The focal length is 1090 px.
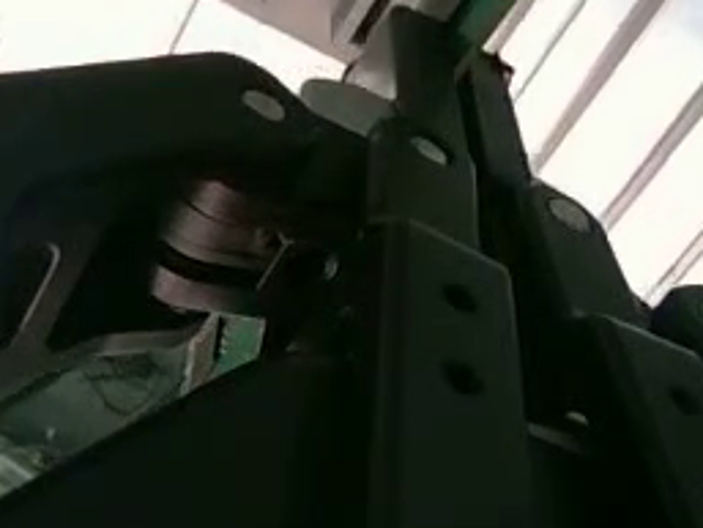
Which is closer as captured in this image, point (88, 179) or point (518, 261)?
point (88, 179)

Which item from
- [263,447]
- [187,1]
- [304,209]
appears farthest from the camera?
[187,1]

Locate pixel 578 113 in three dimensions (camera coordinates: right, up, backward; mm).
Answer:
(84, 56, -397)

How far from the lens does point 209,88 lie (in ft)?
0.373

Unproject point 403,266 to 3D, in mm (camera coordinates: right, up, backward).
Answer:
(5, 0, -95)

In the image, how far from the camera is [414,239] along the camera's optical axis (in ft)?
0.328

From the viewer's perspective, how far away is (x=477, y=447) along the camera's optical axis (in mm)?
81

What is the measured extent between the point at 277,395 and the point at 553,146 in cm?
33.4

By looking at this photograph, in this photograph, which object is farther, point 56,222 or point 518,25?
point 518,25

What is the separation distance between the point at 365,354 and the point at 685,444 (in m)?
0.028

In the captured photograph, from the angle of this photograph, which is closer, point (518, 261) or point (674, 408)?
point (674, 408)

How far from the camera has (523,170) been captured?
139mm

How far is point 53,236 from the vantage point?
3.83 inches

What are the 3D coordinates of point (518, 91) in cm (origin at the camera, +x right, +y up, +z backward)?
(6.1, 6.3, -39.3)

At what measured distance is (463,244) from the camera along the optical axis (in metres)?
0.111

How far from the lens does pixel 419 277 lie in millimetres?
95

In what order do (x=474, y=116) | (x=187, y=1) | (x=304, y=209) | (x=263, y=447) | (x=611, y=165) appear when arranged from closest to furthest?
1. (x=263, y=447)
2. (x=304, y=209)
3. (x=474, y=116)
4. (x=187, y=1)
5. (x=611, y=165)

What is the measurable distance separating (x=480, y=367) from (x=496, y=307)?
1.1 centimetres

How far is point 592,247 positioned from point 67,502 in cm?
7.4

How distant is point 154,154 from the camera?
0.336ft

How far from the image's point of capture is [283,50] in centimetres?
38.1

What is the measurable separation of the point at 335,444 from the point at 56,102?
4.2 cm

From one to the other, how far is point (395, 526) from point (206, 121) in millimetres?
53
